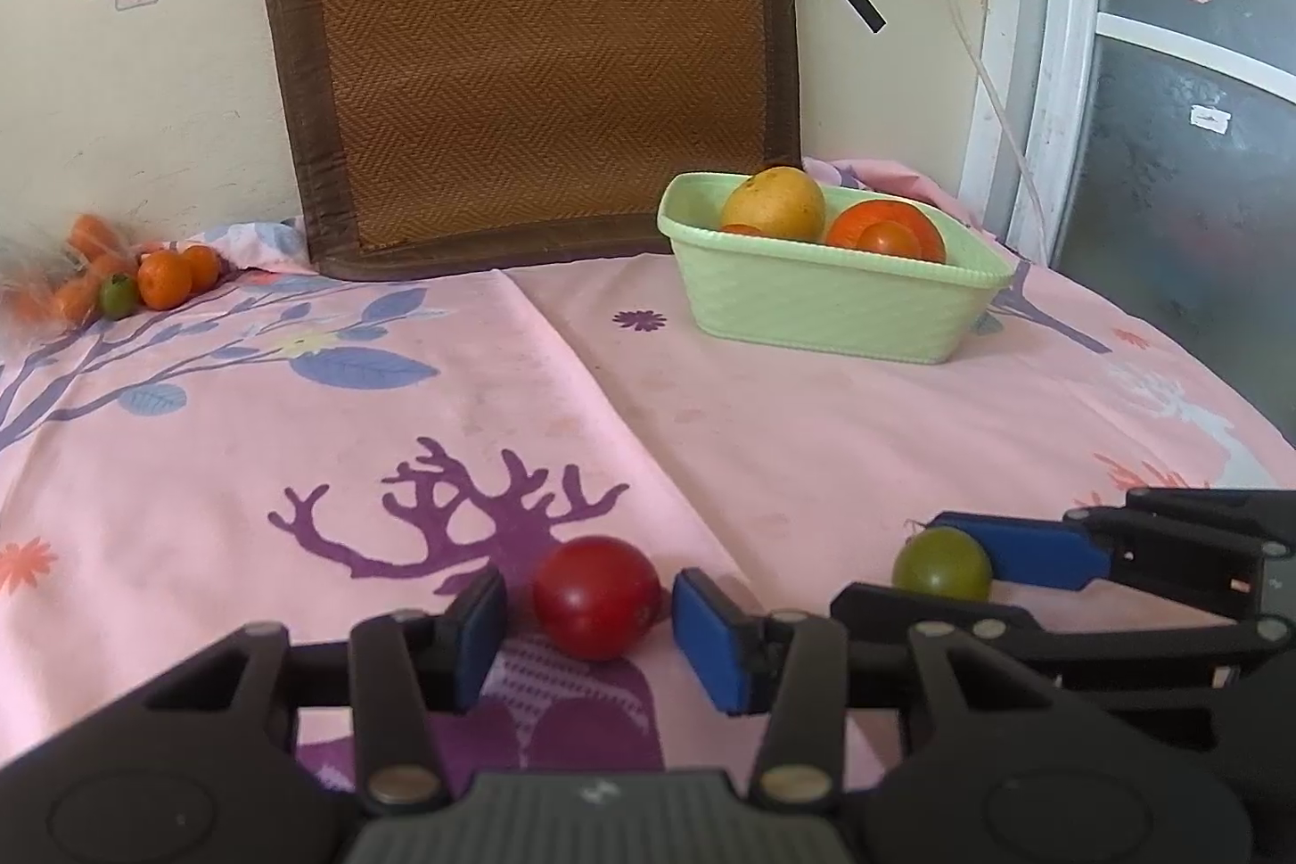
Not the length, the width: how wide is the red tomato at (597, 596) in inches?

1.2

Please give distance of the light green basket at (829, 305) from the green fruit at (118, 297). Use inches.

16.0

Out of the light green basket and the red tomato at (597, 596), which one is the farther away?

light green basket

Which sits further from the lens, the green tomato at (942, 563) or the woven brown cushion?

woven brown cushion

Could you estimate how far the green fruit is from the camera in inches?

13.0

